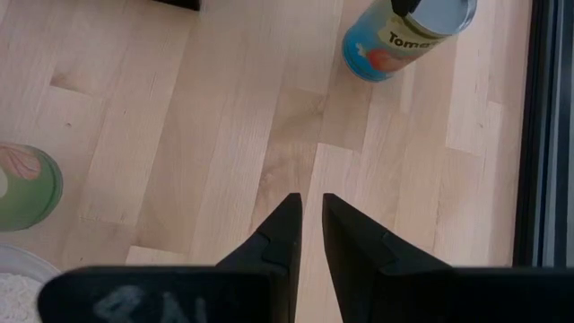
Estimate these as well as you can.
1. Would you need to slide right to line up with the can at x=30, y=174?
No.
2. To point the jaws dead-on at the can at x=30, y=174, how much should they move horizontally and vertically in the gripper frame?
Left 18.7 centimeters; down 2.3 centimeters.
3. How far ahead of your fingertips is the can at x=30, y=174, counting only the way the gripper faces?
About 8.5 centimeters.
